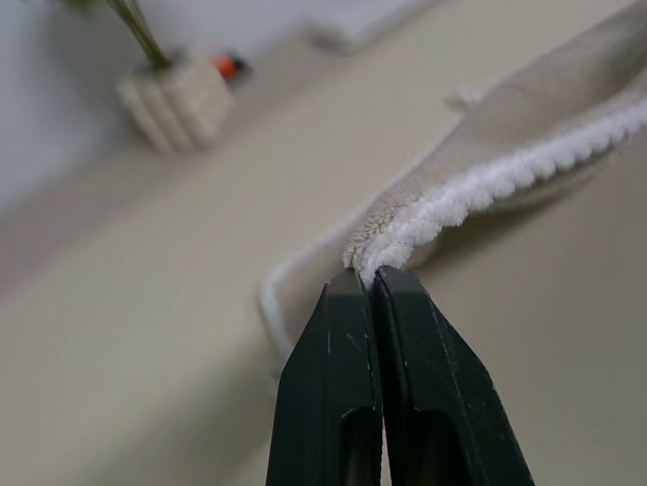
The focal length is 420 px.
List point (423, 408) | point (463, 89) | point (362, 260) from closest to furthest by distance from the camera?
point (423, 408) < point (362, 260) < point (463, 89)

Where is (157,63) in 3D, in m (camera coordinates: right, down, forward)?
(-0.174, -0.188, 0.436)

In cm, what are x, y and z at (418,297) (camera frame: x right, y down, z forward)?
(1.7, 1.0, 7.6)

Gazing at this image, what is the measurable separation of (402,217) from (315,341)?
0.146 ft

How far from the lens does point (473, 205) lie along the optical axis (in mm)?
107

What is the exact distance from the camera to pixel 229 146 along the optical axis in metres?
0.41

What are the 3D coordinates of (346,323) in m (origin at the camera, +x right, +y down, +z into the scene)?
(0.004, 0.014, 0.072)

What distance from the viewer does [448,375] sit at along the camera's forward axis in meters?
0.06

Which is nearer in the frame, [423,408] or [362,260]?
[423,408]

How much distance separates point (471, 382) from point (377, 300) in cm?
2.6

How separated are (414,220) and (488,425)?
5.4cm

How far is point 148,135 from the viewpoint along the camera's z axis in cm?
46.1

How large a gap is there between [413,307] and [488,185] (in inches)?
1.95

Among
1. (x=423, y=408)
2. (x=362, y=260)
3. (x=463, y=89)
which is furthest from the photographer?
(x=463, y=89)

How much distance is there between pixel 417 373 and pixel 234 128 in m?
0.41

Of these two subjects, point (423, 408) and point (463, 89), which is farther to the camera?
point (463, 89)

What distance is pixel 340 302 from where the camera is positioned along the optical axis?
7.7 centimetres

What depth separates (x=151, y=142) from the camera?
468mm

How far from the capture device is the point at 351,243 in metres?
0.10

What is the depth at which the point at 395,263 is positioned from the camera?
98 mm

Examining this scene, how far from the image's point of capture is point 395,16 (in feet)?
1.59

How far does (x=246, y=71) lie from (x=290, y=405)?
52.2cm
